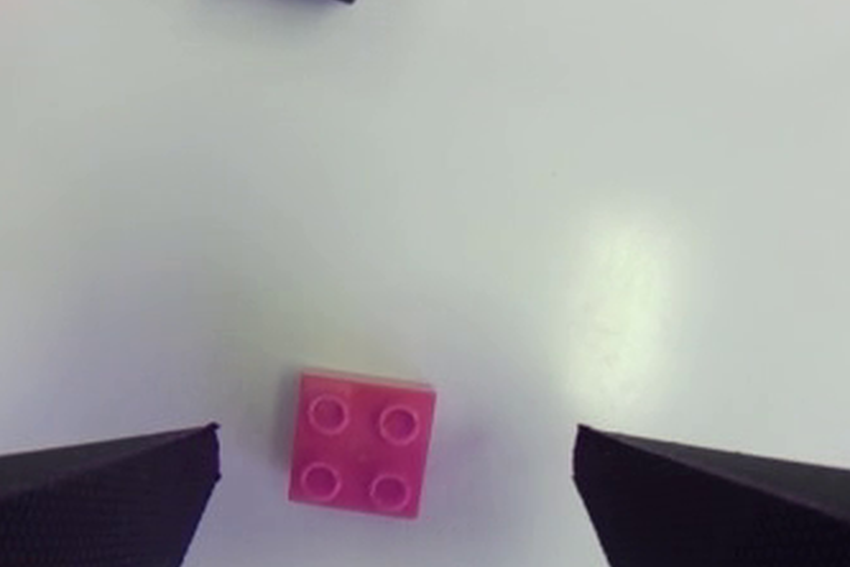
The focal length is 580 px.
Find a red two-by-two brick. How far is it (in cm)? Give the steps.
Position in the image: (363, 448)
Edge pixels: (292, 434), (428, 454)
Apparent span = √((428 - 292)² + (454 - 434)²) = 137 px
Actual span ≈ 3.1 cm
Distance from the camera = focal length × actual span / apparent span = 580 × 3.1 / 137 = 13.1 cm
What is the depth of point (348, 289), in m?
0.150
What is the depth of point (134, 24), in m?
0.154
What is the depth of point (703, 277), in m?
0.149
